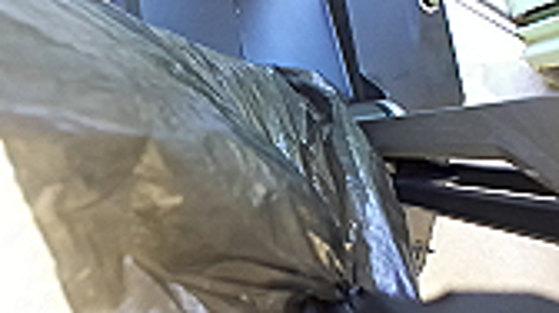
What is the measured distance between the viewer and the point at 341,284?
0.12m

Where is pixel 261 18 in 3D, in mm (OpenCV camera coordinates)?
(-29, -223, 487)

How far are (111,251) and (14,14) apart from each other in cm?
9.9

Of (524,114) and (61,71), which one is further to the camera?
(524,114)

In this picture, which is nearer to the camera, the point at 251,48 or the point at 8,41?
the point at 8,41

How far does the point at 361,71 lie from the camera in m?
0.51

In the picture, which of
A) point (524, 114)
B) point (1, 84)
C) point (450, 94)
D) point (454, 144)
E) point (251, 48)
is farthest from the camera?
point (450, 94)

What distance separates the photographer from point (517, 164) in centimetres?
15.5

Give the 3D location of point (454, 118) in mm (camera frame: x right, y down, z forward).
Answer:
(102, -22, 176)

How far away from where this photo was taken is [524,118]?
0.14 metres

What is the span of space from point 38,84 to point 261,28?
0.41 metres

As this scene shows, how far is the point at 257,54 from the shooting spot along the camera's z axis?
0.47 meters

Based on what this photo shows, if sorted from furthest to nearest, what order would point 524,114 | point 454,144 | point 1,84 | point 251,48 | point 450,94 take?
point 450,94 > point 251,48 > point 454,144 > point 524,114 > point 1,84

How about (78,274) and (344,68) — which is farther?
(344,68)

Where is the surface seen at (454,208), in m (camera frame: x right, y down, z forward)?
(0.113, 0.033, 0.195)

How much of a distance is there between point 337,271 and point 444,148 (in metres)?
0.12

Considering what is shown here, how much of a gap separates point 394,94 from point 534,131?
0.41 m

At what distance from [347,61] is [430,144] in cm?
37.3

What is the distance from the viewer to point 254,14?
481 millimetres

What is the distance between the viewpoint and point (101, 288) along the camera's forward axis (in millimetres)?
120

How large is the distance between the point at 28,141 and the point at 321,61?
0.46 metres

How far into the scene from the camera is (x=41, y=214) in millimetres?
117

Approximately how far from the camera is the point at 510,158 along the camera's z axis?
0.509 ft
